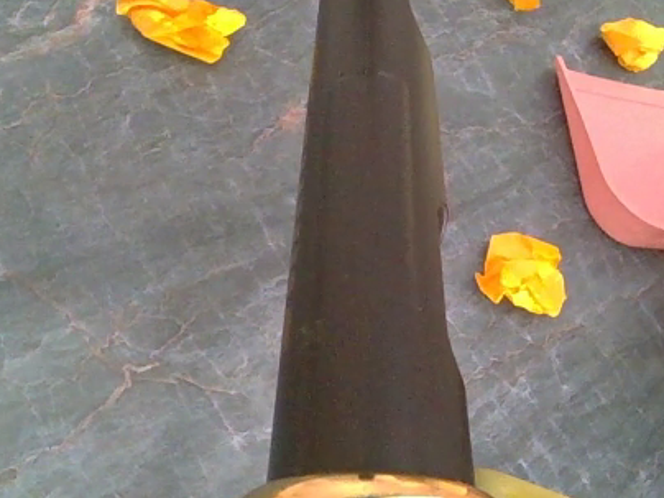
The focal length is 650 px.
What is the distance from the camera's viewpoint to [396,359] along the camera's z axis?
69mm

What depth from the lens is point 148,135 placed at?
0.31 metres

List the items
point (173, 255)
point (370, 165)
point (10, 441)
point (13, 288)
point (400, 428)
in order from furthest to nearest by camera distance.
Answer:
1. point (173, 255)
2. point (13, 288)
3. point (10, 441)
4. point (370, 165)
5. point (400, 428)

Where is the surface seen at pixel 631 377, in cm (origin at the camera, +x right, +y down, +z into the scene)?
(16.4, 7.0, 34.3)

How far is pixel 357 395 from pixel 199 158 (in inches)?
10.43

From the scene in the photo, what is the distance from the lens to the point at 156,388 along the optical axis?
10.67 inches

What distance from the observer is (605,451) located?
1.056 ft

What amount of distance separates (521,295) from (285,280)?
4.77 inches

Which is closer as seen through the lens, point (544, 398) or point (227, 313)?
point (227, 313)

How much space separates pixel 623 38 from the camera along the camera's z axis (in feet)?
1.37

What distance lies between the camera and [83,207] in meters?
0.29

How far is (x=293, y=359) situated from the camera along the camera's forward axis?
73 millimetres

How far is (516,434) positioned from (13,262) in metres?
0.24

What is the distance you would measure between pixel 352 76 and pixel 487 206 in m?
0.27

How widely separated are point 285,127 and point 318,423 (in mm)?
283

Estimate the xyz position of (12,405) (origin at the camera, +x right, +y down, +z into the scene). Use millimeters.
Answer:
(-124, 61, 253)

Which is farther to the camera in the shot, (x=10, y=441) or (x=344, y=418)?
(x=10, y=441)

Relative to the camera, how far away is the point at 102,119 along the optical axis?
0.31m

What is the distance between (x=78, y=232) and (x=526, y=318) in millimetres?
224

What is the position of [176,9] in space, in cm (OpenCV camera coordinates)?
(-7.5, -11.7, 32.1)

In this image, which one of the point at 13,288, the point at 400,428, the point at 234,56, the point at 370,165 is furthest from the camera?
the point at 234,56

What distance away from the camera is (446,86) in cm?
38.1

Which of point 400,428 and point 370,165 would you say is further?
point 370,165
